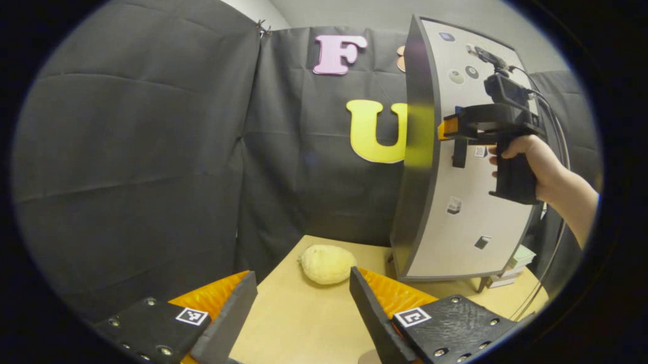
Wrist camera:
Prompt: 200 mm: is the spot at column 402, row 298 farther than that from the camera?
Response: No

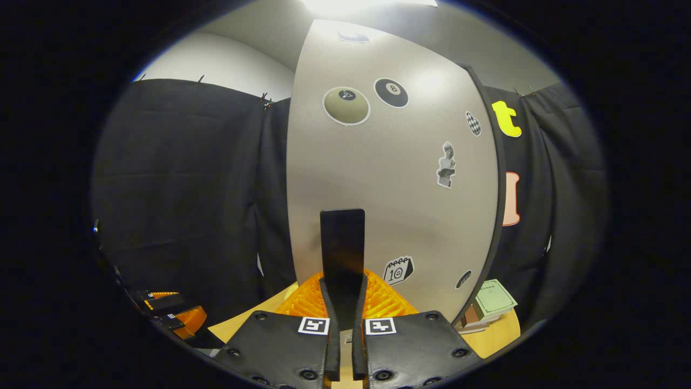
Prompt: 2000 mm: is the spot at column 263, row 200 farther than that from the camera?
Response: No

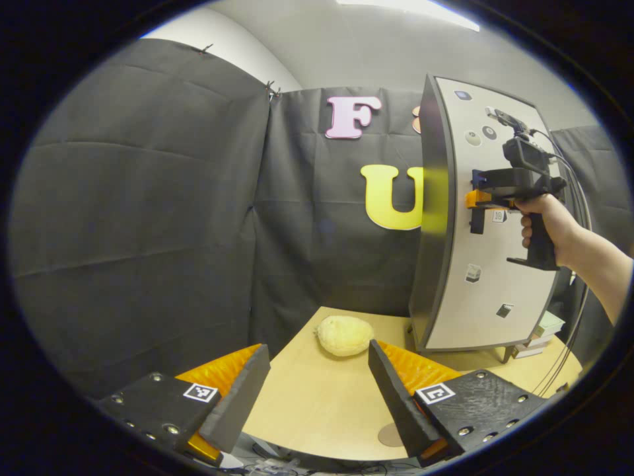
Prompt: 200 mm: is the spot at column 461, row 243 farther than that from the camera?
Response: Yes

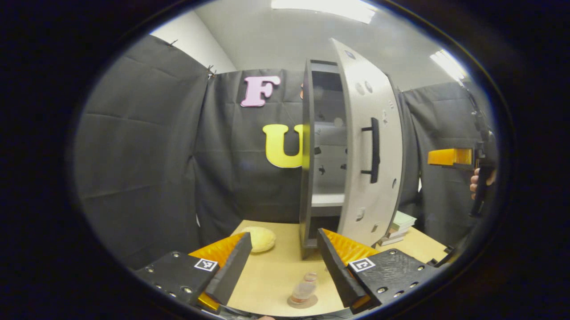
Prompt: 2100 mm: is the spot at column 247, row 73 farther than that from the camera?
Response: No

